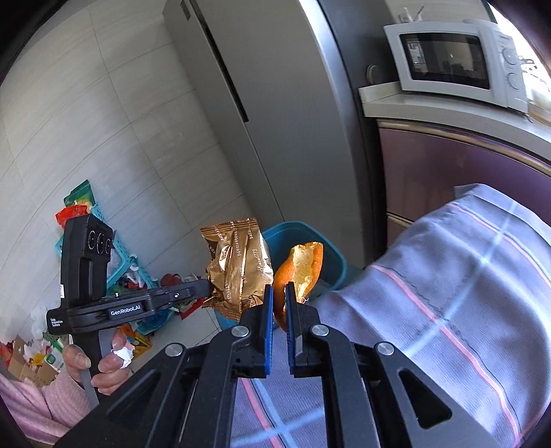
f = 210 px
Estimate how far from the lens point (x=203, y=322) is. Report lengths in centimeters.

Looks like 117.4cm.

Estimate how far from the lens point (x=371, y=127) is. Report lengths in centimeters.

Looks like 51.6cm.

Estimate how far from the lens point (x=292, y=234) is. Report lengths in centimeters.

Looks like 40.0cm.

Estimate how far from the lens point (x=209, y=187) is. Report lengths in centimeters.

Looks like 126.7cm.

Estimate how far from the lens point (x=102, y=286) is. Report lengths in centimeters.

Looks like 16.4cm.

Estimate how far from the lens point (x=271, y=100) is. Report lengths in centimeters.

Looks like 60.3cm.

